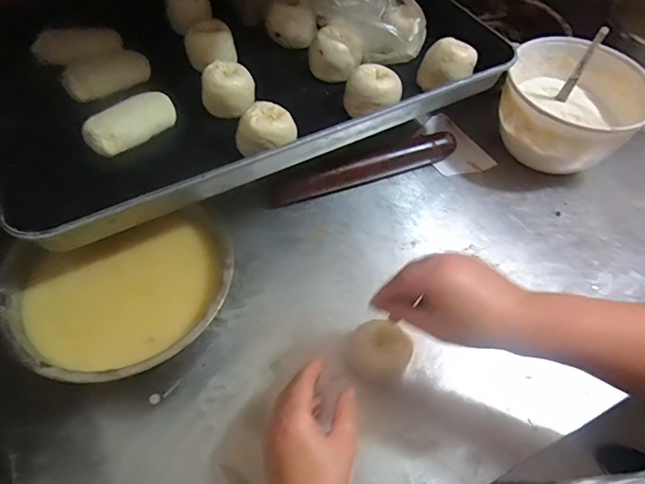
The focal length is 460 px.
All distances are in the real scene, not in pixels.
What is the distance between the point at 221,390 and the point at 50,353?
163mm

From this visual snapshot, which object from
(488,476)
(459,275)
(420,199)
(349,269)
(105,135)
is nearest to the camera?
(459,275)

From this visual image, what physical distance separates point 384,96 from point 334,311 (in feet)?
0.830

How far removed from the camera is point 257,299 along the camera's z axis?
0.528m

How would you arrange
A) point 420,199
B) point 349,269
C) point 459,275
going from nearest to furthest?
point 459,275 → point 349,269 → point 420,199

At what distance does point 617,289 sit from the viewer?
0.554m

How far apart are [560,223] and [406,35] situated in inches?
12.50

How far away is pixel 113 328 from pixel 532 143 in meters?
0.550

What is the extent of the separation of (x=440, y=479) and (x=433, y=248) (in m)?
0.263

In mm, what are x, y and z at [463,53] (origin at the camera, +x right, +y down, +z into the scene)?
(172, -230, 556)

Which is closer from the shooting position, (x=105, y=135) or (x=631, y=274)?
(x=105, y=135)

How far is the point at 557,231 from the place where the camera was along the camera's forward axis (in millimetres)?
601

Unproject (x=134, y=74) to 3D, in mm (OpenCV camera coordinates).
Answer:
(-232, -206, 563)

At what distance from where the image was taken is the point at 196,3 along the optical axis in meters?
0.618

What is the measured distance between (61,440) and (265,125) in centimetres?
36.5

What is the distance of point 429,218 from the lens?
599 mm

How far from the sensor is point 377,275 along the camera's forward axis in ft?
1.800

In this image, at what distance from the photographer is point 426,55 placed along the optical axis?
0.566 meters

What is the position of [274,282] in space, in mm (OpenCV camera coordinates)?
(-57, 48, 539)

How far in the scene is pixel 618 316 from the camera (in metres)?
0.328

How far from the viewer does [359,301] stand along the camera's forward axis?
52.5 centimetres

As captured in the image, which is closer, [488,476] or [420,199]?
[488,476]

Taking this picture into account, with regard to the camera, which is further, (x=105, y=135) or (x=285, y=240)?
(x=285, y=240)
